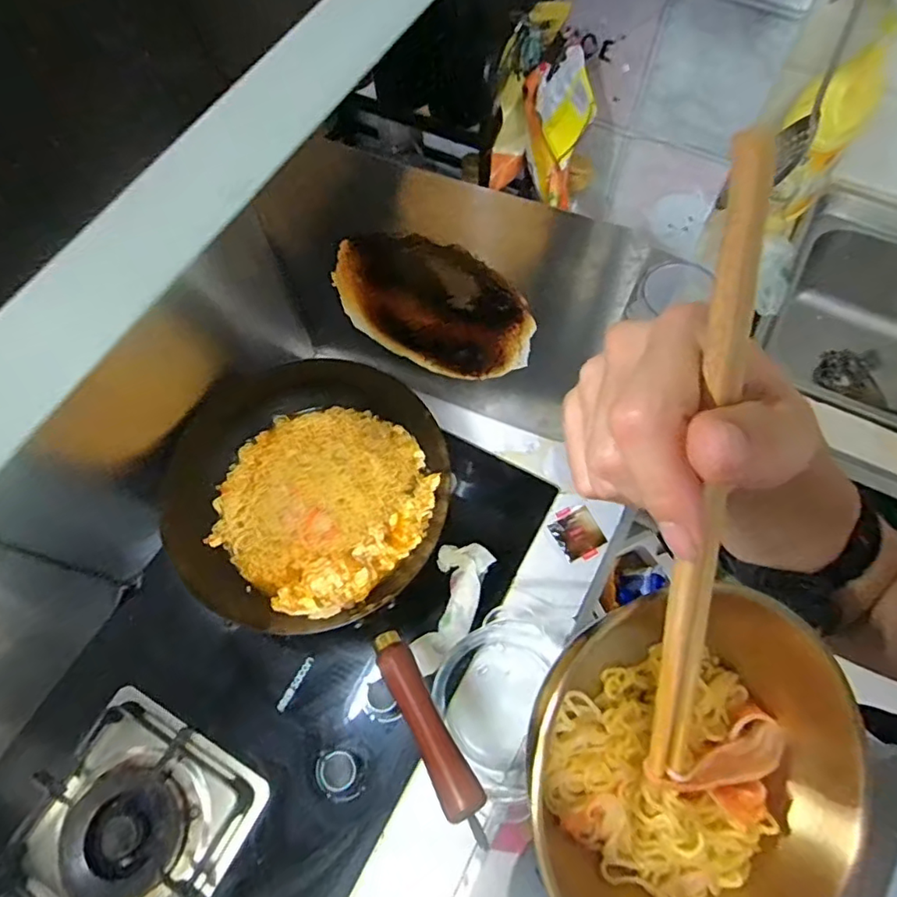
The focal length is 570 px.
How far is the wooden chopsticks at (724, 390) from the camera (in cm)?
17.9
